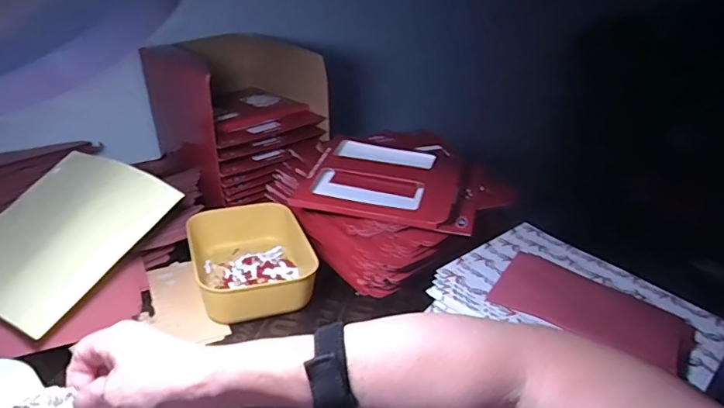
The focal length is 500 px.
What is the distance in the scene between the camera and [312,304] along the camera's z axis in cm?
60.8

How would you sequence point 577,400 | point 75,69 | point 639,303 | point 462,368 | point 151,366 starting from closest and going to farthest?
point 577,400, point 462,368, point 151,366, point 639,303, point 75,69

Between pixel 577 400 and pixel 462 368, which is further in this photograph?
pixel 462 368

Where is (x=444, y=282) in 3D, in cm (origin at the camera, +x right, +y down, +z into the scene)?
(9.5, 9.1, 58.0)

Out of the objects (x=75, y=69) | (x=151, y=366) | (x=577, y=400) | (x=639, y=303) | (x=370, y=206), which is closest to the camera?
(x=577, y=400)

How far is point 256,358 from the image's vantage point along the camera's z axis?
0.334 meters

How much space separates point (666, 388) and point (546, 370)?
0.202 ft

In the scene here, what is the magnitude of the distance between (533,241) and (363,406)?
1.366 feet

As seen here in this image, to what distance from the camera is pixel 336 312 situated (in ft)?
1.981

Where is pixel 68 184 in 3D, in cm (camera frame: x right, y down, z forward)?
(-37.3, -2.5, 63.9)

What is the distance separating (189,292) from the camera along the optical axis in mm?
620

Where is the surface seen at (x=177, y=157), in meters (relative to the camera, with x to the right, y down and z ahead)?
(-0.287, -0.072, 0.780)

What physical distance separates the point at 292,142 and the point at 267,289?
0.325 m

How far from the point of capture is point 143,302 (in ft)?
1.972

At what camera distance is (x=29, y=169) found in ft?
2.245

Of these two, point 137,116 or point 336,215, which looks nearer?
point 336,215

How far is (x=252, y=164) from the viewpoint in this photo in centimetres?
78.9

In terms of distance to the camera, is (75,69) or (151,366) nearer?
(151,366)

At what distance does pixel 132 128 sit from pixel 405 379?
81.8 centimetres

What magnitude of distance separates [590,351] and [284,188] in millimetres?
523

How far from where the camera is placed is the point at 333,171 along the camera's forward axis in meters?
0.729

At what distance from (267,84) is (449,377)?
719 mm

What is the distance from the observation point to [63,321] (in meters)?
0.534
